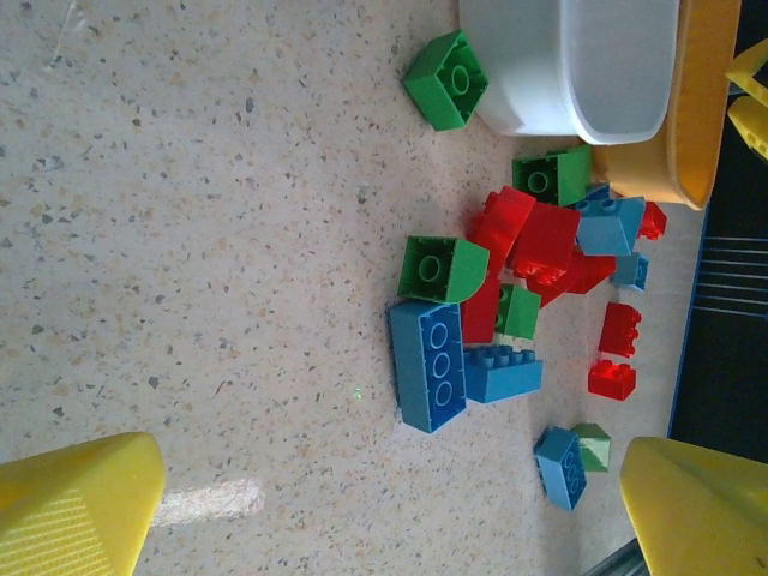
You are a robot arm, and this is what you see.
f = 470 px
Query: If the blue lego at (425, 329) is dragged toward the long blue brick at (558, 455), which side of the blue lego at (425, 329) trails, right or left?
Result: left
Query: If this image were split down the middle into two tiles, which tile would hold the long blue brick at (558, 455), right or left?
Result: right
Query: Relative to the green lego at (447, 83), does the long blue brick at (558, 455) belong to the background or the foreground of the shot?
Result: the background
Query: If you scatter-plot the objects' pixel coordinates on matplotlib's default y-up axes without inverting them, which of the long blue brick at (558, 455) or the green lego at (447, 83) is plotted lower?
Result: the green lego
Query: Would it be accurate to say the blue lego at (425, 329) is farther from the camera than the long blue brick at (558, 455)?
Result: no
